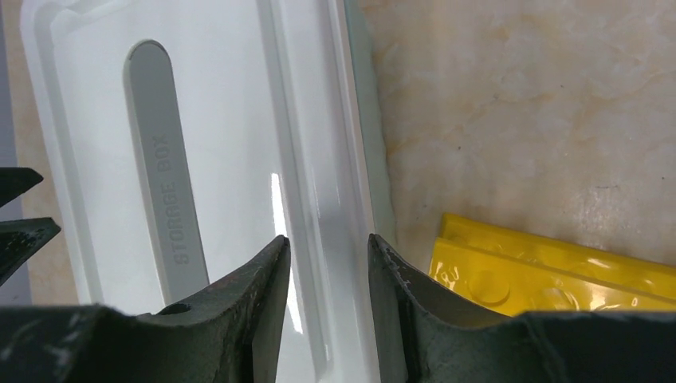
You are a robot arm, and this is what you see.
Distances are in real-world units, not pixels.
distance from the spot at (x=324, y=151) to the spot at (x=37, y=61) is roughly 20.0 cm
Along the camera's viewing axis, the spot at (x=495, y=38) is 25.8 cm out.
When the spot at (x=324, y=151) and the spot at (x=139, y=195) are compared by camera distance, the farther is the spot at (x=139, y=195).
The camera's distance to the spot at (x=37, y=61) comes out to 21.0 cm.
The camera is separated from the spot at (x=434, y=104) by 28.0 cm.
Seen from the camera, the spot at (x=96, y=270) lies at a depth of 21.2 cm.
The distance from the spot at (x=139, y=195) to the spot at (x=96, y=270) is 6.5 cm.
